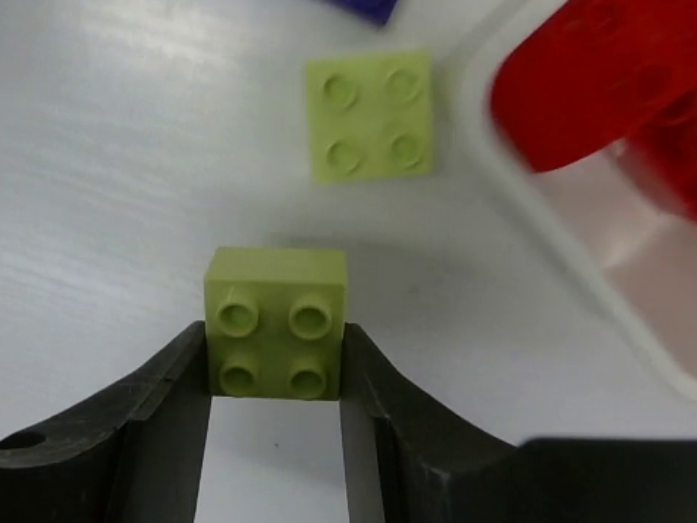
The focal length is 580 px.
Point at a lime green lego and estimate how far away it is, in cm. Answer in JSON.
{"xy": [273, 300], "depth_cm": 12.7}
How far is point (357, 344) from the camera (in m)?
0.124
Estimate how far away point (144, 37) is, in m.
0.154
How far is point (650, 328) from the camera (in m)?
0.184
